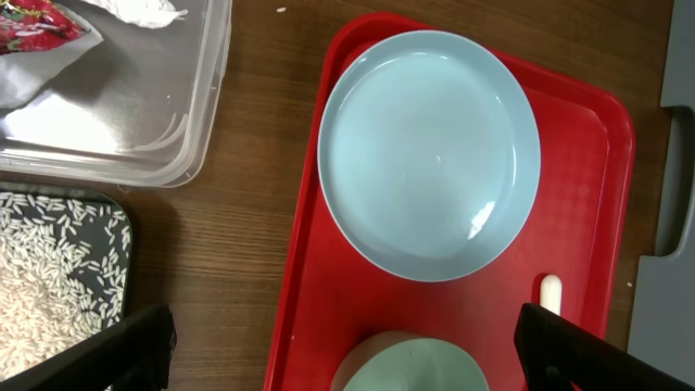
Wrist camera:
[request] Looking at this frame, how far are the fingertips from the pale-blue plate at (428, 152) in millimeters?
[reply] 205
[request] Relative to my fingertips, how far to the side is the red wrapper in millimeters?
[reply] left: 156
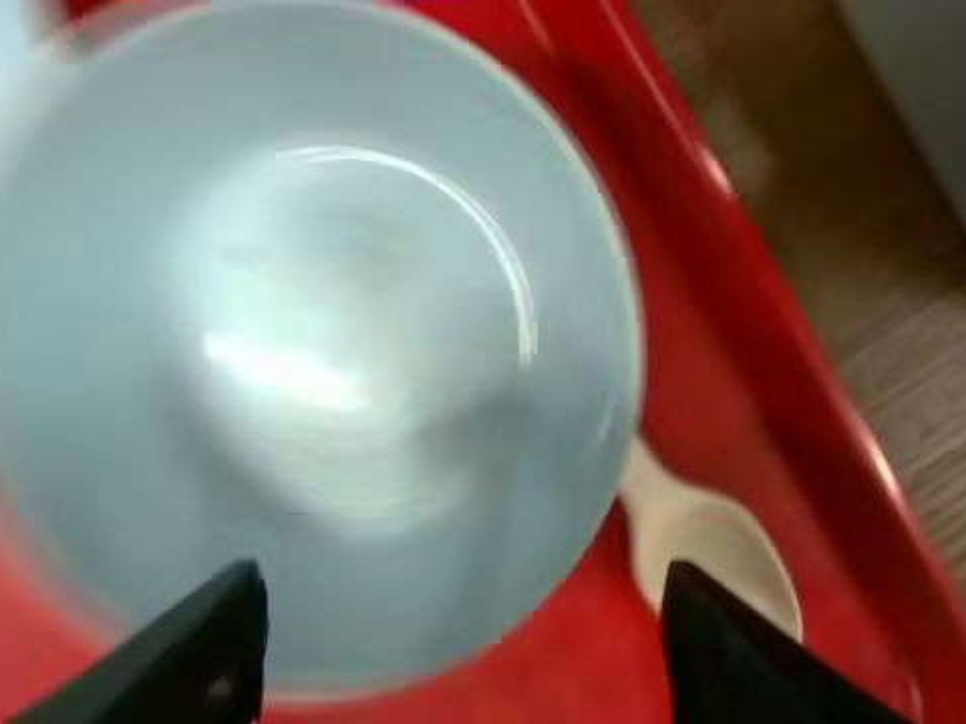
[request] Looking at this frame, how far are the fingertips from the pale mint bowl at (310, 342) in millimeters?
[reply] 82
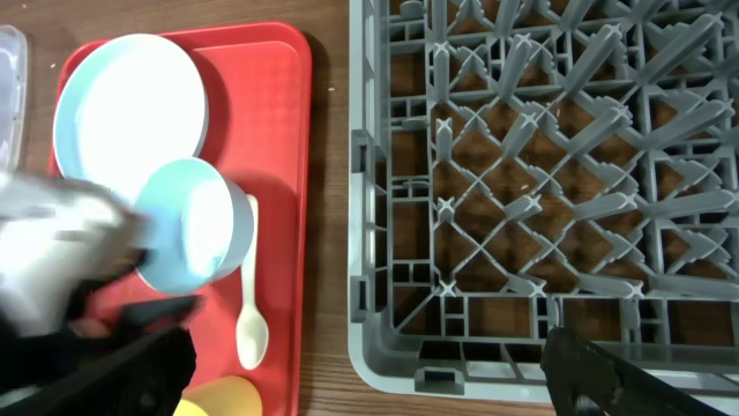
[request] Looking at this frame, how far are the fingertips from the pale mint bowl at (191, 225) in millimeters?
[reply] 328
